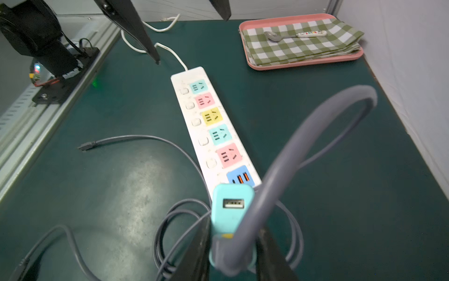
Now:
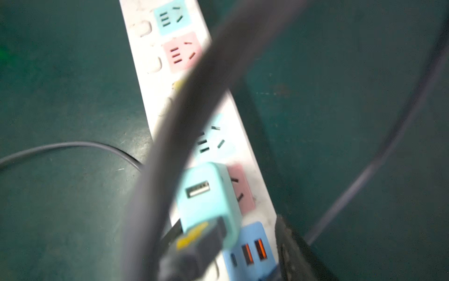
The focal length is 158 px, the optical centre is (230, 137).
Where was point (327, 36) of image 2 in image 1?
[274, 105]
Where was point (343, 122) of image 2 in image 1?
[277, 142]
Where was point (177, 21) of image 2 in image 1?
[201, 88]
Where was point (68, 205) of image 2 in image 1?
[125, 165]
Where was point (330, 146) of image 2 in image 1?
[270, 152]
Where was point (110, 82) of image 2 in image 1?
[161, 108]
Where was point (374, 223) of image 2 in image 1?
[287, 189]
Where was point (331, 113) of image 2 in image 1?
[271, 138]
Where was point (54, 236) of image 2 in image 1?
[113, 179]
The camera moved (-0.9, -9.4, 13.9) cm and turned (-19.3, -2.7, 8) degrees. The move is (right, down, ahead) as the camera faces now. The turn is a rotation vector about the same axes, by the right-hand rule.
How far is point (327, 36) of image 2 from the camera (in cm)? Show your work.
Match in image 1: (274, 105)
Lens distortion: small, but non-square pixels can throw off triangulation
Depth by eye ≈ 17.7 cm
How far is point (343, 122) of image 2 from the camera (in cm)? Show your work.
Match in image 1: (277, 142)
Lens distortion: small
Without the rotation = (277, 142) rotated by (19.3, 2.7, -8) degrees = (285, 79)
Disparity in x = 285 − 343 = -58 px
Pixels from centre = 285 − 230 = 55 px
Depth = (focal length × move right − pixels from centre × move ahead) / disparity = (158 × (-0.9) − 55 × 13.9) / (-58) = (-142.2 − 764.5) / (-58) = -906.7 / (-58) = 15.6 cm
